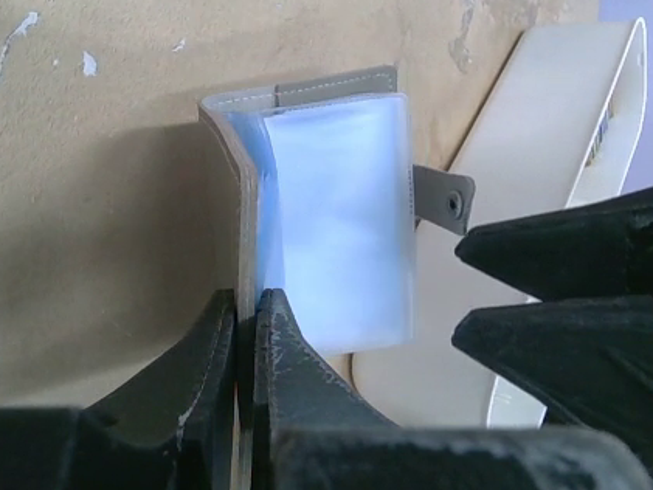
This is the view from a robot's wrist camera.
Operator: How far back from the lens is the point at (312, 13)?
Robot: Around 25.6 cm
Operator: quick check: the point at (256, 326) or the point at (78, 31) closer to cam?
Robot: The point at (256, 326)
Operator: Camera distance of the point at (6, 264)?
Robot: Around 16.5 cm
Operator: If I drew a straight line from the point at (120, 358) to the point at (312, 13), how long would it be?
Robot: Around 16.2 cm
